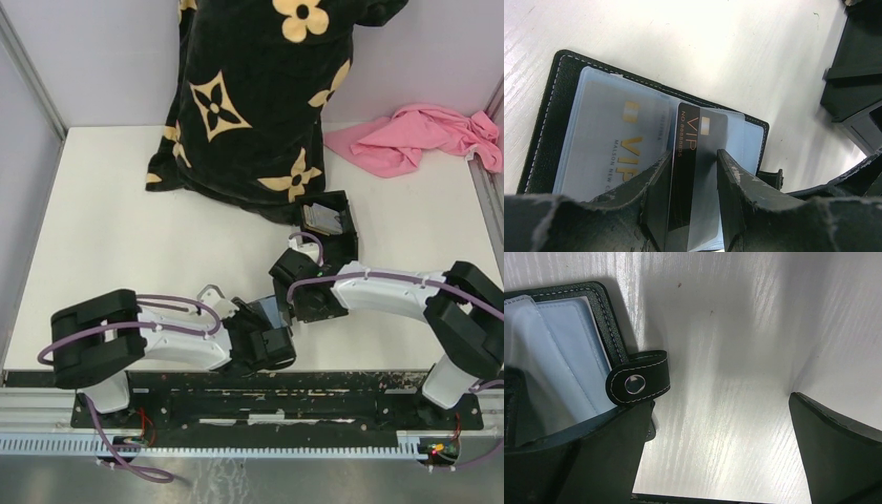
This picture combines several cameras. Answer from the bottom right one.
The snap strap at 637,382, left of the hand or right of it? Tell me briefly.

Left, I think.

